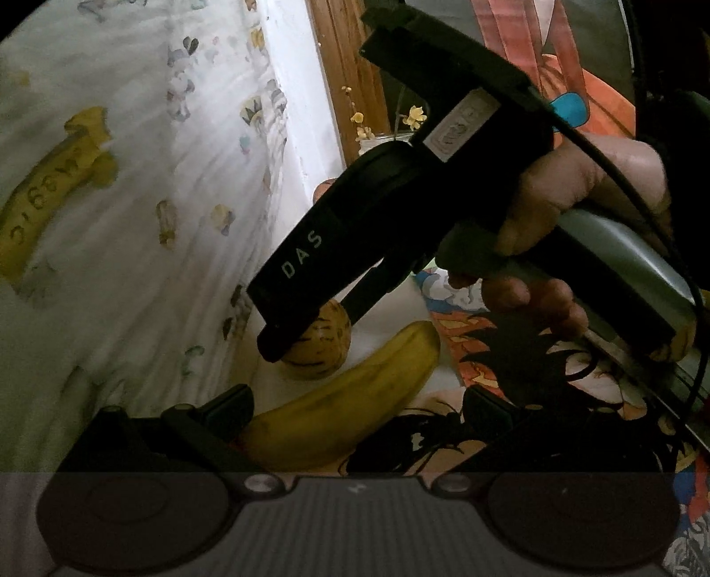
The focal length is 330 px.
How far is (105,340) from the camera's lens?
6.9 centimetres

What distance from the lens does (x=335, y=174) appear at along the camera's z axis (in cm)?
45.9

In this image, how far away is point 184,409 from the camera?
8.8 cm

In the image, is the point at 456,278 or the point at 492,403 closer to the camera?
the point at 492,403

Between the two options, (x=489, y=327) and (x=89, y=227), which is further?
(x=489, y=327)

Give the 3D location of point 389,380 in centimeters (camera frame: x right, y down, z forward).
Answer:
(1.6, 3.6, 15.8)

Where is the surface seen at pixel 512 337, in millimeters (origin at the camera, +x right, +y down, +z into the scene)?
(101, 20, 199)

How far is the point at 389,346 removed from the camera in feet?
0.566

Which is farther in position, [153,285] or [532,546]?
[153,285]

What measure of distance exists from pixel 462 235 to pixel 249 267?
0.390 feet

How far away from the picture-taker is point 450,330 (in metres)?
0.217

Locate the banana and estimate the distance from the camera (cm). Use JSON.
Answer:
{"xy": [345, 400], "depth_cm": 14.9}

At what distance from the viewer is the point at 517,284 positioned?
0.121m

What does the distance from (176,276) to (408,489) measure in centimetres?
10.8

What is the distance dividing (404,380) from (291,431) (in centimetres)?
6.1

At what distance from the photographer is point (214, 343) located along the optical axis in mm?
144

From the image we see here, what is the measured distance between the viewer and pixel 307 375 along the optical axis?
0.191 metres

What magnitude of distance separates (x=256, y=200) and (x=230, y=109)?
0.209ft
